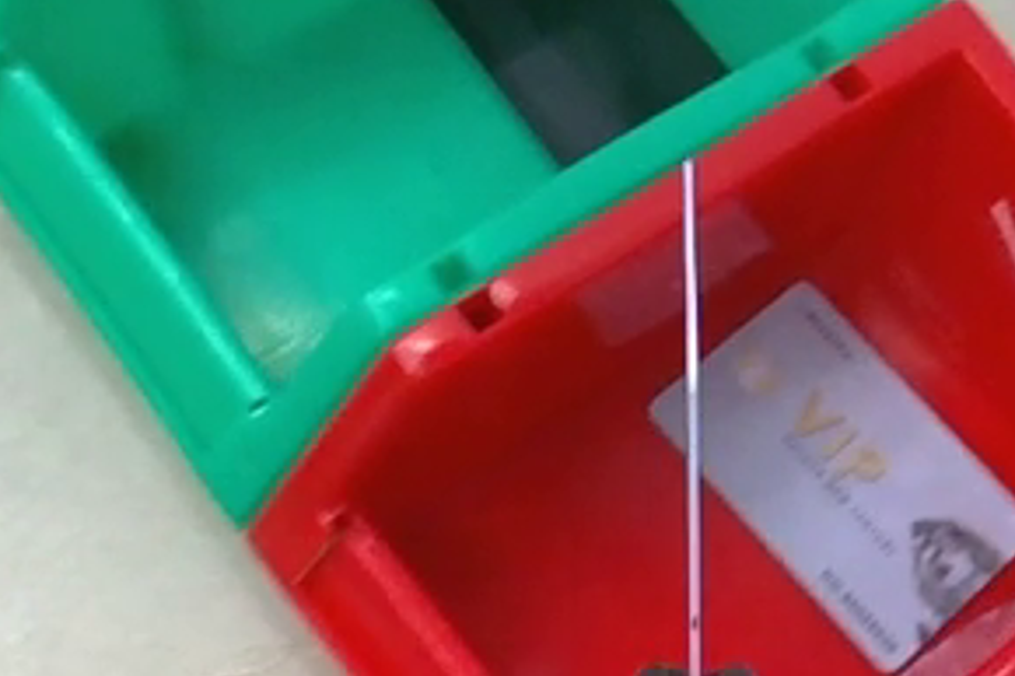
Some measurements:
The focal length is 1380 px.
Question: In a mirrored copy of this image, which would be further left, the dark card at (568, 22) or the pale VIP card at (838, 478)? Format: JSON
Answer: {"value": "the pale VIP card"}

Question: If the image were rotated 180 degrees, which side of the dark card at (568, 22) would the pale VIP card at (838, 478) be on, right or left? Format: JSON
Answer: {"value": "left"}

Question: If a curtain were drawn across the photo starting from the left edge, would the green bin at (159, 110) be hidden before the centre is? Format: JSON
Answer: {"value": "yes"}

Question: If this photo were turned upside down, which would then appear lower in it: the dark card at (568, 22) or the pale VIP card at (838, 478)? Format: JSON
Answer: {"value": "the dark card"}

